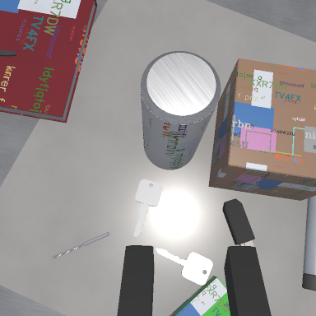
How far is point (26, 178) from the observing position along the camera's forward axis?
0.333 meters

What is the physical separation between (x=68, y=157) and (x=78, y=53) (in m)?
0.110

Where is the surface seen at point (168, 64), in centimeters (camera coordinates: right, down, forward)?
(0.7, -6.1, 22.0)

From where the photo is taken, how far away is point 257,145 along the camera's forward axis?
0.838ft

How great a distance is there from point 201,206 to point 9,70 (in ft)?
0.783

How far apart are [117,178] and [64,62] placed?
0.133 meters

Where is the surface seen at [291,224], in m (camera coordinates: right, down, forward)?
(0.132, 0.065, 0.327)

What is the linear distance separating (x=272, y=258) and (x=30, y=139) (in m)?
0.266

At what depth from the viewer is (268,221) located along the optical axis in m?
0.327

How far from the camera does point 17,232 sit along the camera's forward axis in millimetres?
319

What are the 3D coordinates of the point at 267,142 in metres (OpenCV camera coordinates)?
(0.084, -0.012, 0.256)

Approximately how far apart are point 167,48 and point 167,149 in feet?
0.520

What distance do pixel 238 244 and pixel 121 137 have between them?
0.511 ft

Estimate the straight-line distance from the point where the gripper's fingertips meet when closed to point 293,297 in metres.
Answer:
0.242

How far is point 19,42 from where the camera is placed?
1.164 ft

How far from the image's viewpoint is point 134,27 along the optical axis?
38.2 centimetres

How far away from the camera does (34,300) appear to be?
0.998ft

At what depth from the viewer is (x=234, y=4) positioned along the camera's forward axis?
39.5cm

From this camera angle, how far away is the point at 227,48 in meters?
0.378
